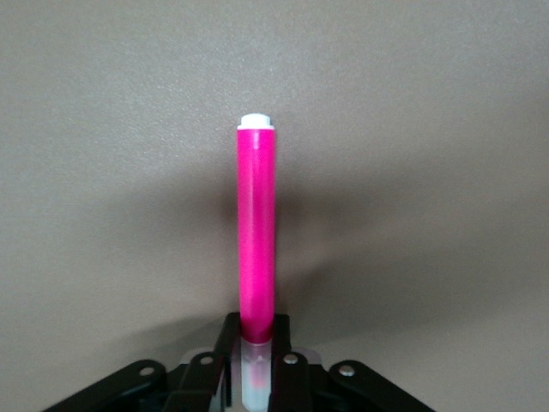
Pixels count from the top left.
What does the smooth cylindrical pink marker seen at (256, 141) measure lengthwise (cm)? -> 9.4 cm
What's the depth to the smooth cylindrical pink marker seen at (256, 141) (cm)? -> 12.0 cm
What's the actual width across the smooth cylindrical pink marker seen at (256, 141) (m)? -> 0.014 m
